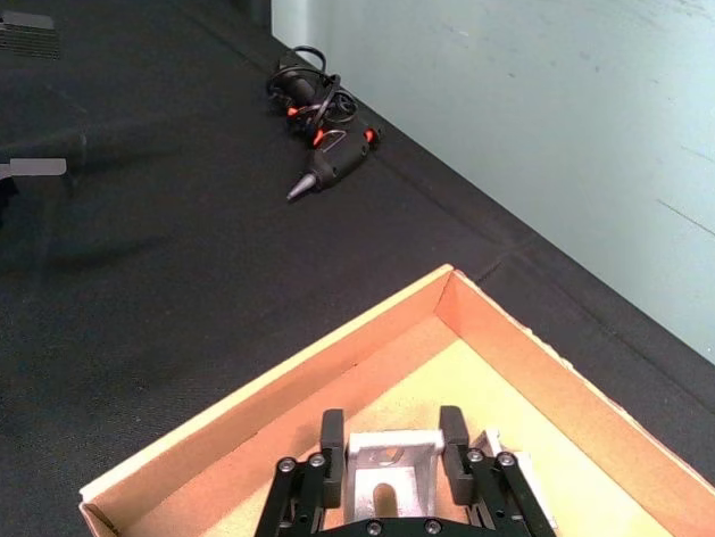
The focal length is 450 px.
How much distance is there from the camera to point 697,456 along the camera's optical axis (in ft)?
0.813

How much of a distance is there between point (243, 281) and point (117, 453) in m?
0.113

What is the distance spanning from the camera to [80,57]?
0.411 meters

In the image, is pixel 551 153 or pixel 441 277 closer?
pixel 441 277

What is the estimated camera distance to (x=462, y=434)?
5.89 inches

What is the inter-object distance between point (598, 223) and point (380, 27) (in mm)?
468

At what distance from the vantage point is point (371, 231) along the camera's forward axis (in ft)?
1.060

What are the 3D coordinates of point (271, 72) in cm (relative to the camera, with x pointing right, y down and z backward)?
(-8.8, -20.0, -45.5)

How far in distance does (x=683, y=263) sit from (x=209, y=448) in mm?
569

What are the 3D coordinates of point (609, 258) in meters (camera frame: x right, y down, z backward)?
(0.337, -0.013, -0.594)

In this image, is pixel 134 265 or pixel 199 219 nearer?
pixel 134 265

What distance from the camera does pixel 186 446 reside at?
173mm

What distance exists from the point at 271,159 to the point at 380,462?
0.266 meters

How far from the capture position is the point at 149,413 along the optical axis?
21.0 cm

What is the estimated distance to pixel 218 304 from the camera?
0.849 ft

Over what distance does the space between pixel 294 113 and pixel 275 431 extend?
0.807 ft

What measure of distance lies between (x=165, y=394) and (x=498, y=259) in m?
0.235

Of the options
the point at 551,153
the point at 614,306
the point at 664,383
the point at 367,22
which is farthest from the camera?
the point at 367,22

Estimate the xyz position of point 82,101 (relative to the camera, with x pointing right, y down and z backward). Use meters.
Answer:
(-0.226, -0.137, -0.366)

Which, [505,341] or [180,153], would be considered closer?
[505,341]

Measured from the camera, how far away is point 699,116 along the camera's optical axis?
460 mm

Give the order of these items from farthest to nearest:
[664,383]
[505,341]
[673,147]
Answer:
[673,147]
[664,383]
[505,341]

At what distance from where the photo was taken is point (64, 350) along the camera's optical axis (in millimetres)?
223
